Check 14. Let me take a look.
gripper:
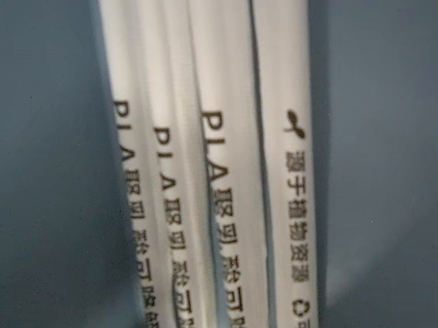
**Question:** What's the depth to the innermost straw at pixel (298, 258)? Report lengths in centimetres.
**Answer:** It's 8.0 cm away.

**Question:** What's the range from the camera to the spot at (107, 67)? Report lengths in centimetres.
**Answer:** About 9.8 cm from the camera.

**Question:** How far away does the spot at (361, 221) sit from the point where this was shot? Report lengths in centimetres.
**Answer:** I'd say 7.4 cm.

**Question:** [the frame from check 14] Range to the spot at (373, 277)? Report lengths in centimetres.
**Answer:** Depth: 7.5 cm.

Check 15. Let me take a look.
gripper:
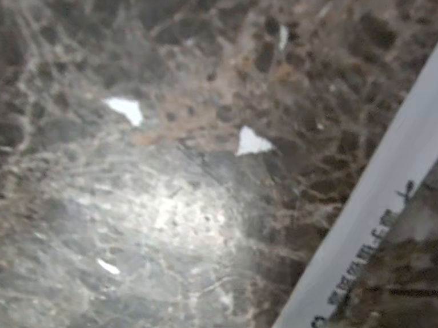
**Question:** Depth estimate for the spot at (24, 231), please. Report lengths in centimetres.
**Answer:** The camera is 11.0 cm from the spot at (24, 231).

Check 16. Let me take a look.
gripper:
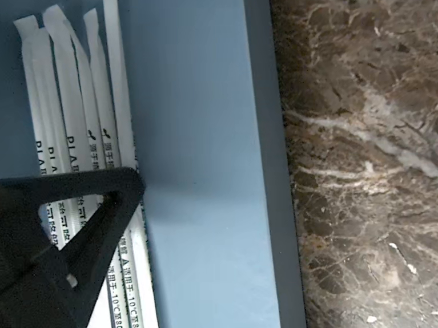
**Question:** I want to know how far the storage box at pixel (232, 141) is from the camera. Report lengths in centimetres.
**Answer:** 19.4 cm.

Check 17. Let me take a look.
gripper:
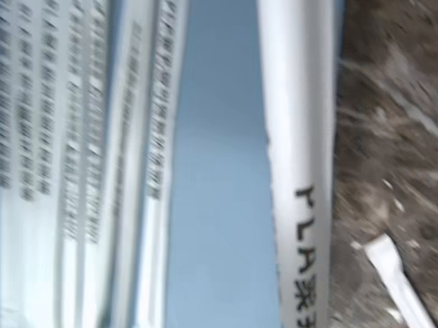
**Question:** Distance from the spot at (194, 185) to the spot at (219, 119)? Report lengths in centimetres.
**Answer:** 3.5 cm or so.

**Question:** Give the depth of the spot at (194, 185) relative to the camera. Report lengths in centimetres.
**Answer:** Around 20.8 cm.

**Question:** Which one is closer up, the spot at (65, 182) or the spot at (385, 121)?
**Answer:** The closer one is the spot at (385, 121).

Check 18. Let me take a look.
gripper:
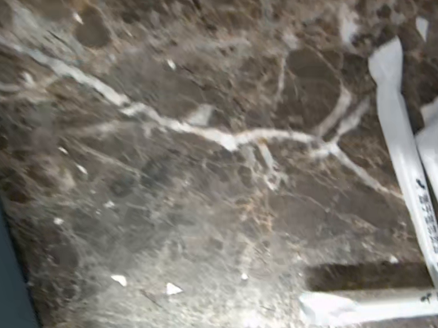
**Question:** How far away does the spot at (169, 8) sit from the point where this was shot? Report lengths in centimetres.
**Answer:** 18.4 cm or so.

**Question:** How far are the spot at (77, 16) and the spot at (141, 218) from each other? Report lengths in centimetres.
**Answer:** About 9.1 cm.

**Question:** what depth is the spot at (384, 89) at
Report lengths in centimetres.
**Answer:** The depth is 15.4 cm.

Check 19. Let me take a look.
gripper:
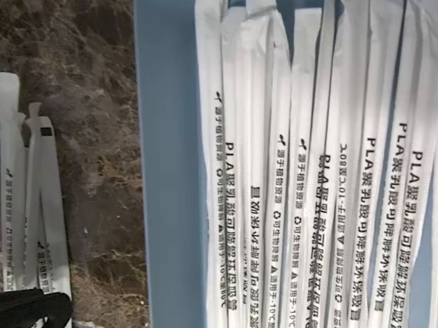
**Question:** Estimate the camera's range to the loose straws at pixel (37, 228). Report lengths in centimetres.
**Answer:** 28.2 cm from the camera.

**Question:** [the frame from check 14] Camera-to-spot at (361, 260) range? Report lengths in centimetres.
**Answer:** Estimated at 7.6 cm.

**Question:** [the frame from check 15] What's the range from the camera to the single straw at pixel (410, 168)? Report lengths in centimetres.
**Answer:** Approximately 7.8 cm.

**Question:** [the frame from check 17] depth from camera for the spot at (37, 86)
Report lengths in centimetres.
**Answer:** It's about 22.1 cm away.

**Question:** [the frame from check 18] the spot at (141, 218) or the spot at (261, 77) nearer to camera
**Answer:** The spot at (261, 77) sits closer.

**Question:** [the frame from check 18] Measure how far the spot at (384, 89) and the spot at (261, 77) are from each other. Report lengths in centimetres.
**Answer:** I'd say 5.4 cm.

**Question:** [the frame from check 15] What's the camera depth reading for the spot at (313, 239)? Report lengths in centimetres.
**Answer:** Around 8.9 cm.

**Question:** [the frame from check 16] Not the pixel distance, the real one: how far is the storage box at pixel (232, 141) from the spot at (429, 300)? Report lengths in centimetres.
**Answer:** Straight line: 11.4 cm.

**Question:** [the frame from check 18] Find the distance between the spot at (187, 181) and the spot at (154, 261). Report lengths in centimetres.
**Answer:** About 4.4 cm.

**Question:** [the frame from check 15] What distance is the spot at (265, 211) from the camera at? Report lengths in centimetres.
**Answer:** Roughly 9.1 cm from the viewpoint.

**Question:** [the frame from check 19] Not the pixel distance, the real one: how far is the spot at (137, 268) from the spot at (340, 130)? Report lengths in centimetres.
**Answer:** I'd say 15.5 cm.

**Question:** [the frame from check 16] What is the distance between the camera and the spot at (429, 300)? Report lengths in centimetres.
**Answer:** Looks like 14.7 cm.

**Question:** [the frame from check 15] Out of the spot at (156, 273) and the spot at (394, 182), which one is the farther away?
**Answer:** The spot at (156, 273), by depth.

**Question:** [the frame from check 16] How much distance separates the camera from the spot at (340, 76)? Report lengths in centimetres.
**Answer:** Looks like 16.5 cm.

